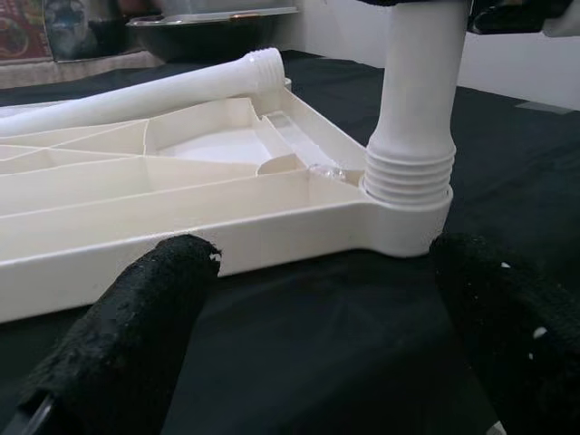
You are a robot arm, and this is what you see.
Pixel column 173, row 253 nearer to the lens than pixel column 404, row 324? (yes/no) yes
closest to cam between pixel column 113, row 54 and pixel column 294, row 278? pixel column 294, row 278
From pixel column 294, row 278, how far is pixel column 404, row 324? 57 mm
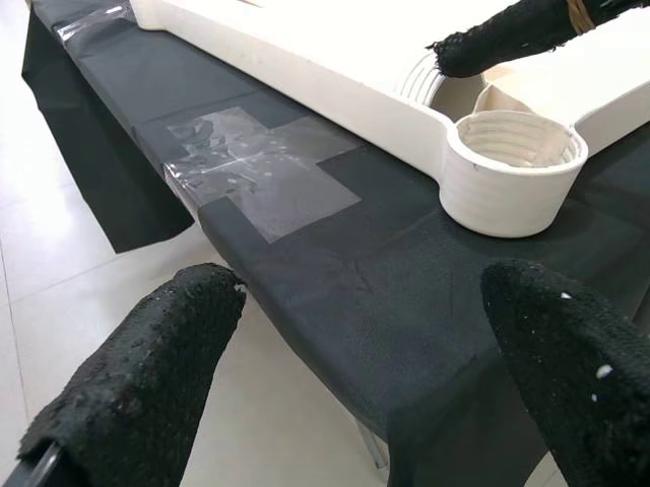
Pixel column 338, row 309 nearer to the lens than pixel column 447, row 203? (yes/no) yes
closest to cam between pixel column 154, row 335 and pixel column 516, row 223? pixel column 154, row 335
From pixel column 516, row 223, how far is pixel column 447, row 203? 38 mm
